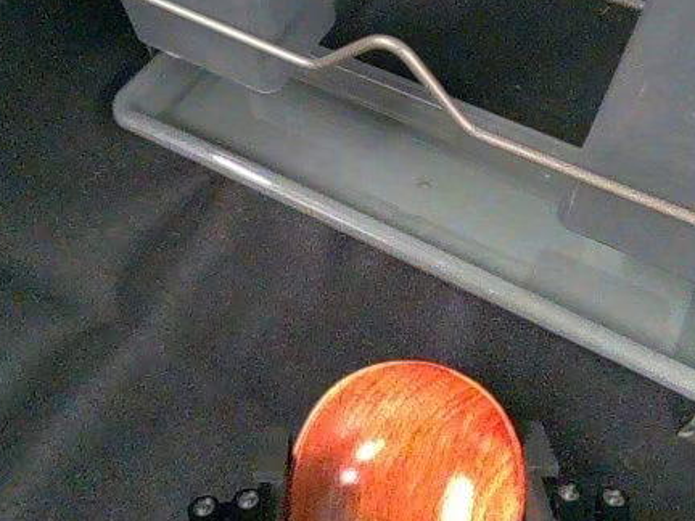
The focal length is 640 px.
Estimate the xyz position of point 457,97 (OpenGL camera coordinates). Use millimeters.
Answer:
(45, 67, -255)

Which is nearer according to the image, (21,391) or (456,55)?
(21,391)

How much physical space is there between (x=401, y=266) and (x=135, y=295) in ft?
0.305

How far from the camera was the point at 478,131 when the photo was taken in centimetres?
14.4

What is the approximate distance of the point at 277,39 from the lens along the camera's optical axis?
0.182m

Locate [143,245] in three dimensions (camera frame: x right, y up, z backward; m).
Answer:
(-0.073, 0.006, -0.230)

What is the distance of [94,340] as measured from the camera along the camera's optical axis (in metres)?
0.217

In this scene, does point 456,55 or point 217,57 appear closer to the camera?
point 217,57

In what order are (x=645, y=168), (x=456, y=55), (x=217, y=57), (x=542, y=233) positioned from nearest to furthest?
1. (x=645, y=168)
2. (x=217, y=57)
3. (x=542, y=233)
4. (x=456, y=55)

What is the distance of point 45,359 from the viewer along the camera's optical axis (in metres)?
0.215

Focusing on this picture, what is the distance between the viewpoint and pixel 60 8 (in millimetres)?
278

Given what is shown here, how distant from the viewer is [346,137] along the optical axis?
23.7cm

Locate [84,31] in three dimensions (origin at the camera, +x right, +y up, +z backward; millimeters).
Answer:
(-115, 101, -272)

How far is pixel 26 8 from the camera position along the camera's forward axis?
0.279 metres

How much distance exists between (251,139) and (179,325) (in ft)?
0.244

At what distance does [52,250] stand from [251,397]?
93mm

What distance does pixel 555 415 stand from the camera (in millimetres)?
202

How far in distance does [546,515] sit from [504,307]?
7.5 centimetres

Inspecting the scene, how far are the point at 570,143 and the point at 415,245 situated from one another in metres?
0.084

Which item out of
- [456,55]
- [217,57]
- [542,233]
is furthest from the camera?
[456,55]

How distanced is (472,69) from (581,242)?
0.092 metres

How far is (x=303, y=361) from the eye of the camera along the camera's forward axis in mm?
212

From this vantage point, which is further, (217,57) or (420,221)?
(420,221)
